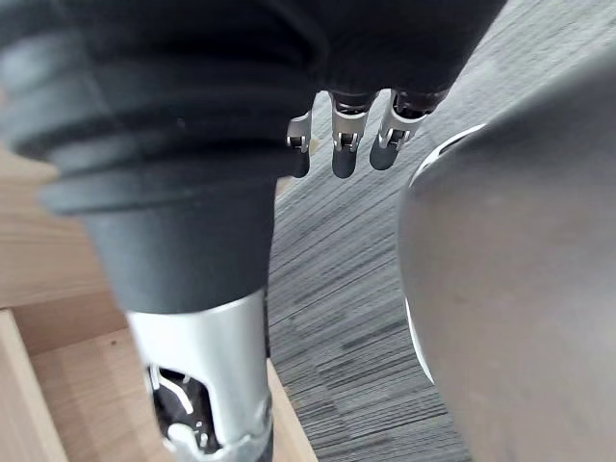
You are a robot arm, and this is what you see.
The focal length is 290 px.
Next: the point at (x=265, y=260) or the point at (x=521, y=179), which is closer to the camera? Tell me briefly.
Answer:
It's the point at (x=265, y=260).
What's the straight distance from the point at (x=537, y=359) over to the point at (x=240, y=432)? Tell me briefly.
Answer:
It comes to 4.8 inches.
dist the point at (x=551, y=105) to the point at (x=90, y=83)? Tell me briefly.
Answer:
Around 5.0 inches, point to point.
Quick sanity check: the point at (x=551, y=105) more than 2 inches out from the camera? True or false?
Answer:
True.
distance from camera to the point at (x=240, y=432)? Tell me briefly.
Answer:
I'd say 2.6 inches.
Out of the point at (x=90, y=83) and the point at (x=537, y=359), which one is the farther away? Tell me briefly.
Answer:
The point at (x=537, y=359) sits farther back.
the depth at the point at (x=188, y=429)? Tell me briefly.
Answer:
The point at (x=188, y=429) sits about 2.4 inches away.
